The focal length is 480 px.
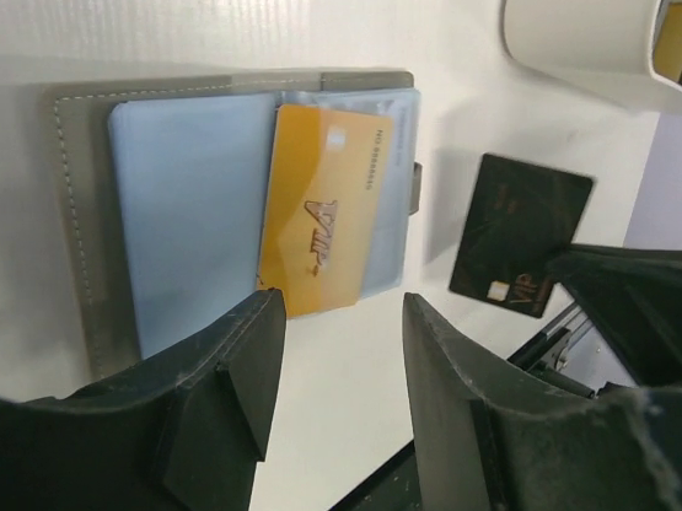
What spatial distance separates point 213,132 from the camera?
15.5 centimetres

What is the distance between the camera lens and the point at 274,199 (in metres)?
0.18

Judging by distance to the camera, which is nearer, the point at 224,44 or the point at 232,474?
the point at 232,474

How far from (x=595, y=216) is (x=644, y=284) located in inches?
12.45

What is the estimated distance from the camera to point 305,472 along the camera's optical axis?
10.62 inches

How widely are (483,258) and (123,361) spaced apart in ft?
0.58

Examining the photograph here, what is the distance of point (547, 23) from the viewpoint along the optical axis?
0.788 ft

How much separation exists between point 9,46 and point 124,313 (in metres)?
0.08

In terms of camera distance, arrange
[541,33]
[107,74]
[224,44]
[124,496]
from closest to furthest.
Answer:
[124,496], [107,74], [224,44], [541,33]

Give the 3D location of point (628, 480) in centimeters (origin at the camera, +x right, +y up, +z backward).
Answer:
(1.9, -1.5, -3.1)

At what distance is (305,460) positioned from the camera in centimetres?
26.6

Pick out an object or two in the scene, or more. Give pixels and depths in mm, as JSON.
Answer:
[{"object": "dark credit card", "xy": [520, 234], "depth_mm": 238}, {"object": "orange card", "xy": [320, 210], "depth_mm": 190}]

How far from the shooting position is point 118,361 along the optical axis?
0.17 meters

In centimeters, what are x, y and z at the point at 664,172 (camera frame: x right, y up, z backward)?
(42.8, 11.0, -61.6)

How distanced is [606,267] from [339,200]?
0.13 m

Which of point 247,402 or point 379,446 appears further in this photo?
point 379,446

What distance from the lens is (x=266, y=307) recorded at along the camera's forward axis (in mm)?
125

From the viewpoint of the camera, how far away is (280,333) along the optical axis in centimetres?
14.9
